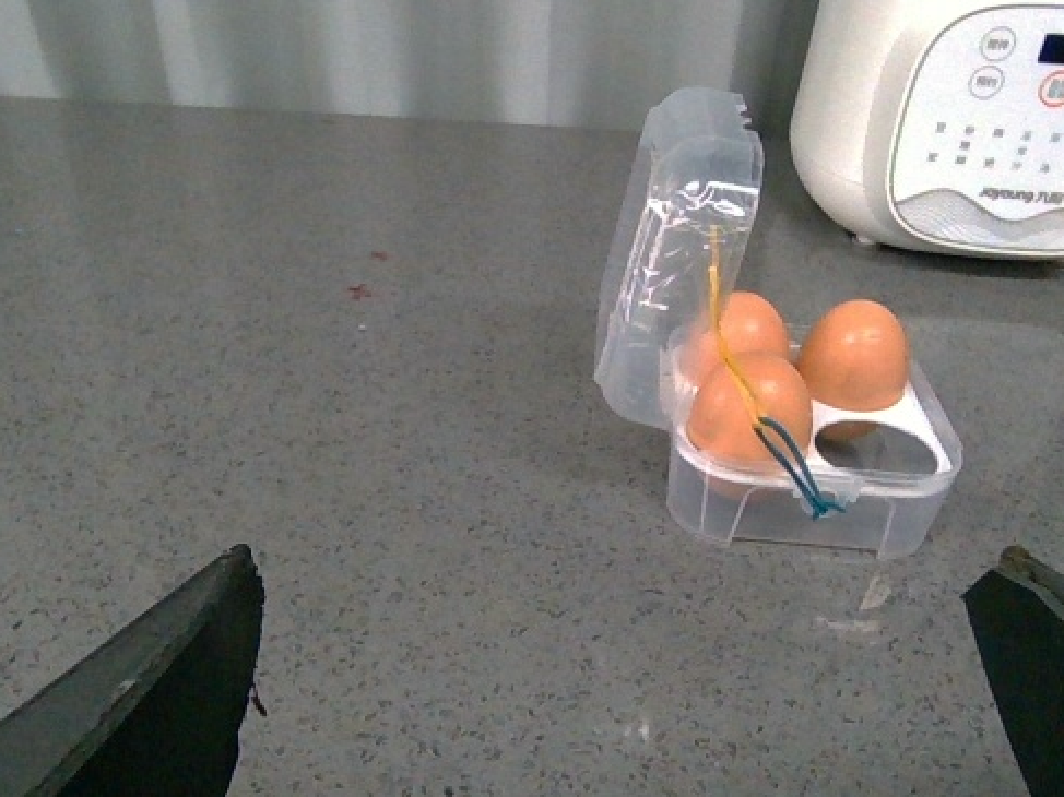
Looking at the picture, what's the actual width of the egg seen at (853, 361)? Report lengths in cm. 4.1 centimeters
How far apart are the egg seen at (853, 361) and the white blender-type appliance seen at (1023, 12) in real space, point to point? Report lengths in cm. 25.5 centimeters
What's the depth of the egg seen at (853, 361) in this frame? Report lengths in cm. 32.7 centimeters
